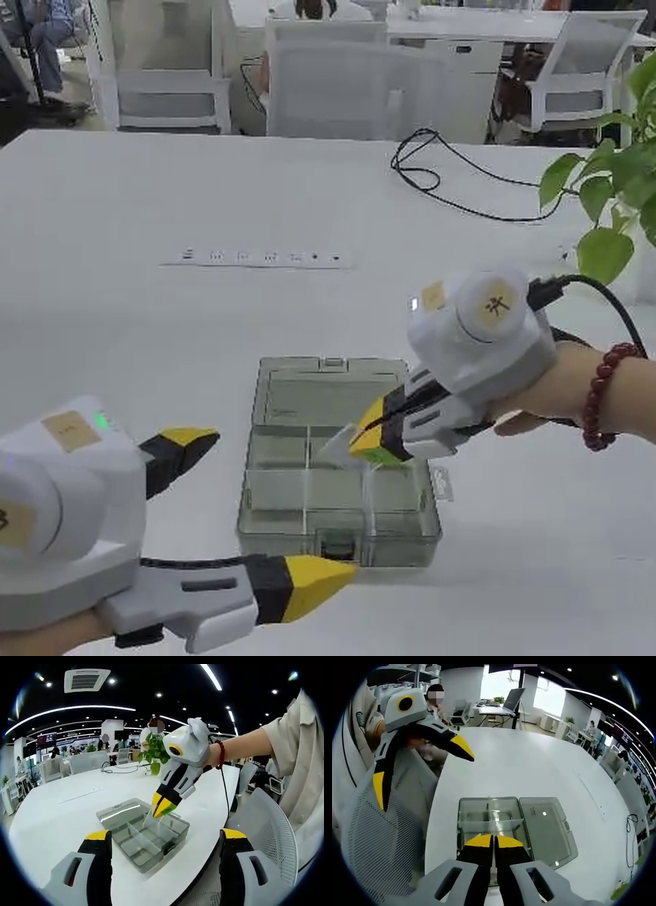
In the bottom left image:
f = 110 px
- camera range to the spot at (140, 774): 3 feet
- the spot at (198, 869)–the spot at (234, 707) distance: 16 feet
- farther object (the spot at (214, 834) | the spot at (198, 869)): the spot at (214, 834)
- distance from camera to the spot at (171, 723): 17 feet
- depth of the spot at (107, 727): 15 feet
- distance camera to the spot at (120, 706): 11 feet
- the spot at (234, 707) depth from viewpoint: 9 feet
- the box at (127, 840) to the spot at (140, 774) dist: 2 feet
